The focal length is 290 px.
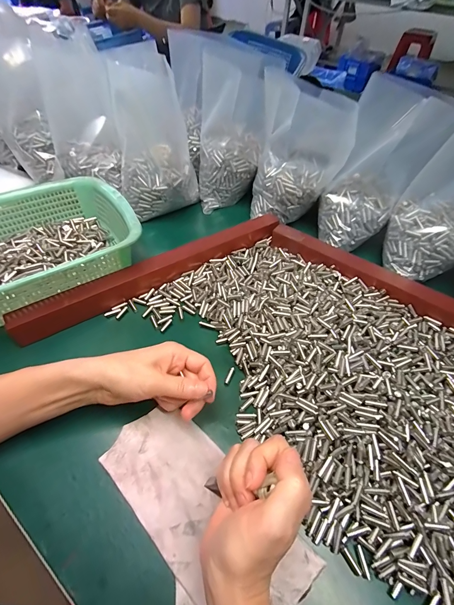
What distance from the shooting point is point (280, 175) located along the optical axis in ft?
1.561

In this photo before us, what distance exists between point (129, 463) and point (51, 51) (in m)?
0.632

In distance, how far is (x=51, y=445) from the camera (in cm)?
29.3

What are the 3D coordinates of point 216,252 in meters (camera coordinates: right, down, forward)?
(-0.016, -0.077, 0.450)

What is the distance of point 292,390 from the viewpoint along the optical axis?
0.983 feet

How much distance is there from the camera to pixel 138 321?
15.21 inches

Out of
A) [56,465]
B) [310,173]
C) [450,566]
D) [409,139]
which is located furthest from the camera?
[310,173]

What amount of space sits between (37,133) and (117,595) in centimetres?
68.8

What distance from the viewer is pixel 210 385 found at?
0.280 meters

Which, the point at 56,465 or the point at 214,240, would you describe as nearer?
the point at 56,465

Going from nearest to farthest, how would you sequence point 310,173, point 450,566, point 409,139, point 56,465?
point 450,566 → point 56,465 → point 409,139 → point 310,173

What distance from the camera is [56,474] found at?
276 mm

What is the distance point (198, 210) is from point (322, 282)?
276mm

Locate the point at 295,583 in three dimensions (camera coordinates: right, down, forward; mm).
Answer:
(52, 214, 223)

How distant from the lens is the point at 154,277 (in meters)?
0.417

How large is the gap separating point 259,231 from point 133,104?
273 millimetres

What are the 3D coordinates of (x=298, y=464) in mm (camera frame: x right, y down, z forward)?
(46, 105, 189)

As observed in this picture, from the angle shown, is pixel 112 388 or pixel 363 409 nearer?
pixel 112 388

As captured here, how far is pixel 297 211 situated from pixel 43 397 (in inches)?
17.21

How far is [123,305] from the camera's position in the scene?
0.399 metres

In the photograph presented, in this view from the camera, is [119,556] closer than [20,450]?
Yes

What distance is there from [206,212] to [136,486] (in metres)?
0.447

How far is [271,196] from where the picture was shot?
19.17 inches
